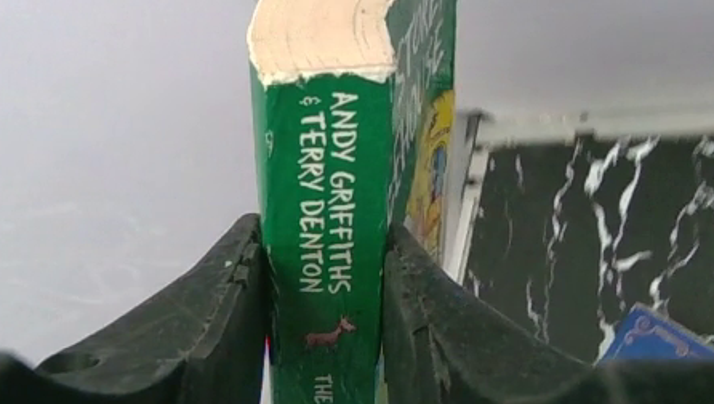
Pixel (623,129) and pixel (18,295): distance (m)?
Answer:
about 0.389 m
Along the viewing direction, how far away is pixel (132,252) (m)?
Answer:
about 0.409 m
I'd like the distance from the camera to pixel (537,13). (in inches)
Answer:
about 15.8 in
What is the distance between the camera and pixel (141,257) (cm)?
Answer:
about 41.3 cm
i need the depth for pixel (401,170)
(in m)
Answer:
about 0.130 m
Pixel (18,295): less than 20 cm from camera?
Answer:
no
